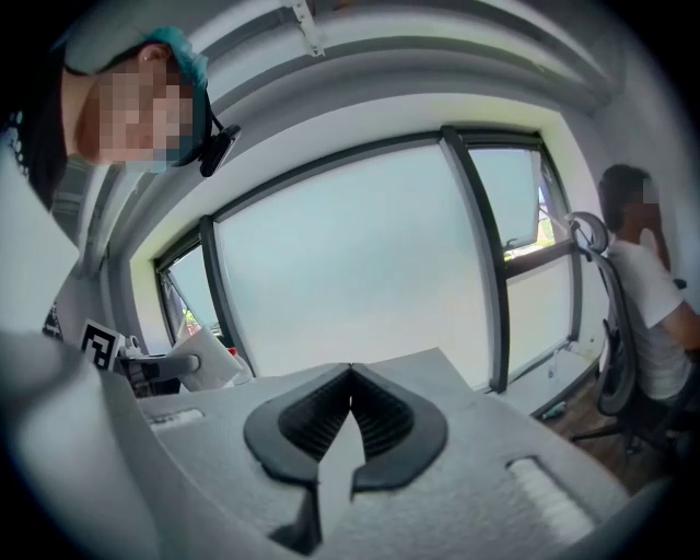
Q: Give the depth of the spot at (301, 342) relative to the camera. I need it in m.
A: 0.965
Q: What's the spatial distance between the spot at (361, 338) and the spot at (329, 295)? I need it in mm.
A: 306
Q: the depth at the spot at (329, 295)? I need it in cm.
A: 92.2
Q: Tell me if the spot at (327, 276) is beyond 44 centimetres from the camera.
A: Yes.
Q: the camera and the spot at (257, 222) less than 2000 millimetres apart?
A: Yes.
